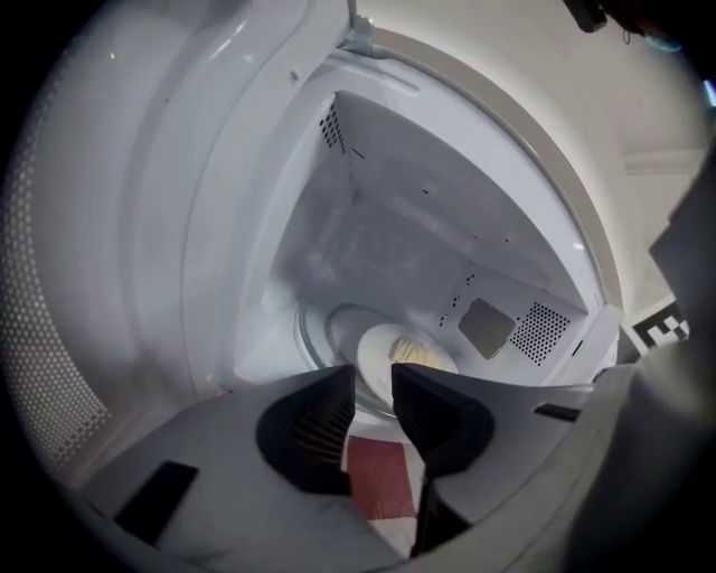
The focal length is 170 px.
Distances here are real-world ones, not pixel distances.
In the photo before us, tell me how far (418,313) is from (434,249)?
0.146 m

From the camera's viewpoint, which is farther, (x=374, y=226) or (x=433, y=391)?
(x=374, y=226)

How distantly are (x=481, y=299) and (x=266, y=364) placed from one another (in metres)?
0.317

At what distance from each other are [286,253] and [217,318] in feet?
0.396

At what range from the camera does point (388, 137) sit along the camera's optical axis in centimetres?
7.0

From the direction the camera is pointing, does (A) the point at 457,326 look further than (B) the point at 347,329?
Yes

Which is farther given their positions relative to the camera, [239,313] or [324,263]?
[324,263]

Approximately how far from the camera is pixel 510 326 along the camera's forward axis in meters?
0.187

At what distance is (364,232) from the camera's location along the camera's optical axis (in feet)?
1.020

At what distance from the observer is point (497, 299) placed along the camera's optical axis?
23.0 centimetres

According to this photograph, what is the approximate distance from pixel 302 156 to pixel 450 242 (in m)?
0.282

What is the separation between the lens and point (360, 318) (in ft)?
0.819

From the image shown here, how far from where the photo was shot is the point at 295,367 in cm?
12.3

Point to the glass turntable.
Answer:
(318, 335)

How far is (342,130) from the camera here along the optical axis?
7.7 cm

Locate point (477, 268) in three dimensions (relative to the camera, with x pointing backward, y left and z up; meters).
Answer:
(-0.302, -0.217, 0.026)

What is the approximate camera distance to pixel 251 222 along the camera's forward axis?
0.062 m

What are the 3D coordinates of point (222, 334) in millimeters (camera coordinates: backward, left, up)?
(-74, 81, -29)
